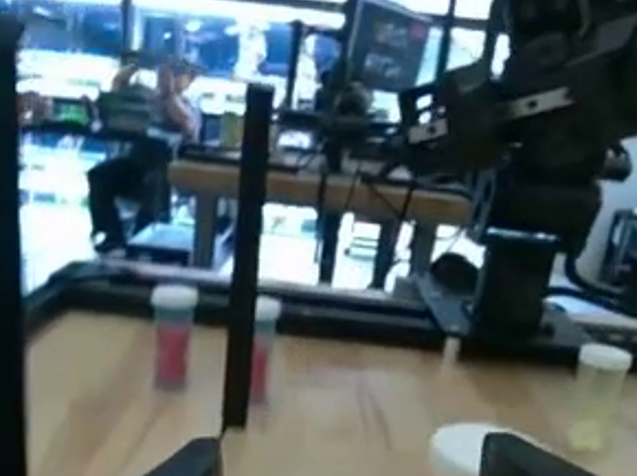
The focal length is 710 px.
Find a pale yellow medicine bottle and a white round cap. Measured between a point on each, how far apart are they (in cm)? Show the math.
Pale yellow medicine bottle: pixel (602, 360), depth ≈ 39.1 cm
White round cap: pixel (174, 297), depth ≈ 42.3 cm
Gap across the image ≈ 24.3 cm
Depth gap = 42.3 - 39.1 = 3.2 cm
Distance = √(gap across the image² + depth gap²) = √(24.3² + 3.2²) = 24.5 cm
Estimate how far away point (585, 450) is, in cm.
41.0
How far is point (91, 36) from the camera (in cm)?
348.0
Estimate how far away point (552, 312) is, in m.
0.599
